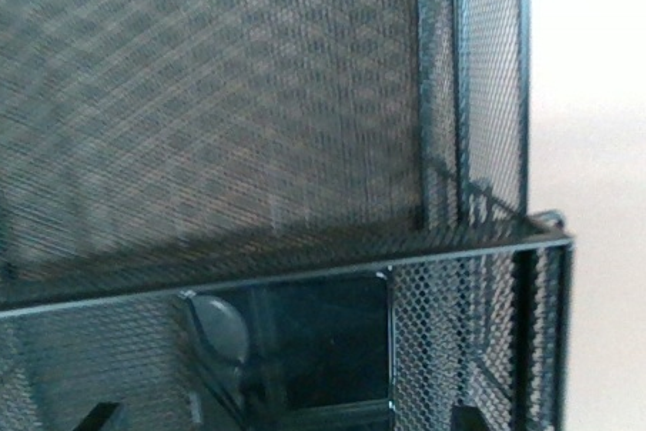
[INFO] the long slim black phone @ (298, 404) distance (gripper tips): 3.1 cm
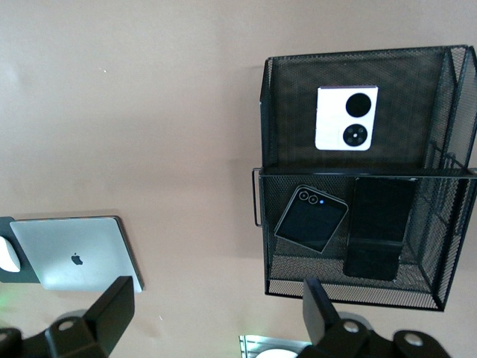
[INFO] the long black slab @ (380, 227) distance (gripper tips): 28.8 cm
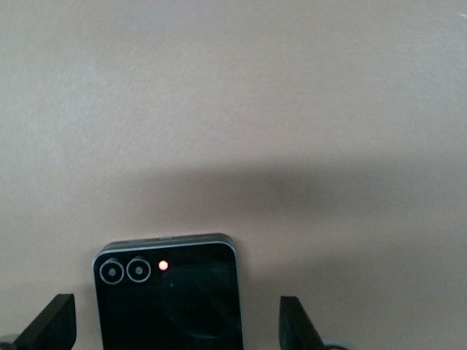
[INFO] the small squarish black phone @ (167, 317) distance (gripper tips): 1.9 cm
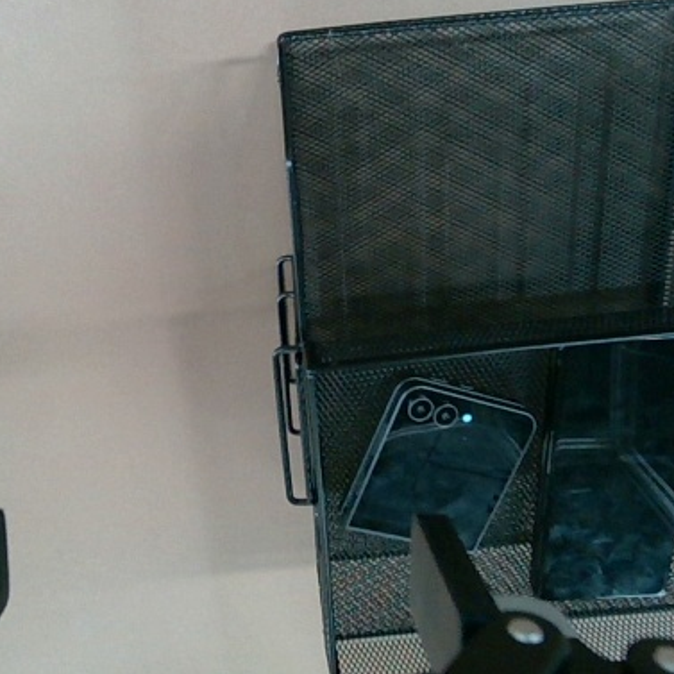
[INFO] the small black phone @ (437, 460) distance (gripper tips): 20.6 cm
